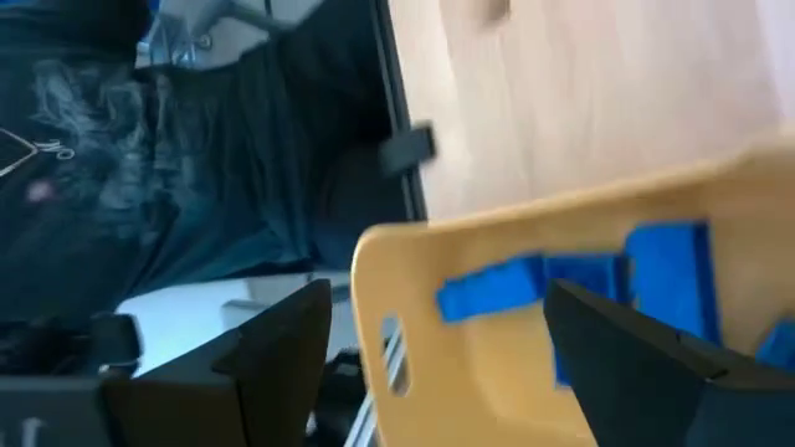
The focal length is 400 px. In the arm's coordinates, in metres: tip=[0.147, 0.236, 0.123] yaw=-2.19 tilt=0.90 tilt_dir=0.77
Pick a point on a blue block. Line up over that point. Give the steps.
Blue block: pixel (668, 250)
Spot straight below the gripper: (625, 231)
Error right in the picture ≈ 0.024 m
Error up in the picture ≈ 0.001 m
Picture right, in the arm's axes = (cos(yaw), sin(yaw)) = (cos(-2.19), sin(-2.19)) = (-0.580, -0.814)
Picture up, in the arm's axes = (-sin(yaw), cos(yaw)) = (0.814, -0.580)
Move = error right × picture right + error up × picture up = 0.024 × (-0.580, -0.814) + 0.001 × (0.814, -0.580) = (-0.013, -0.020) m
Target = tip + move = (0.147, 0.236) + (-0.013, -0.020) = (0.134, 0.216) m
Length of the move = √((-0.013)² + (-0.020)²) = 0.024 m
Already lined up (within 0.02 m)? 0.024 ≥ 0.02, so no
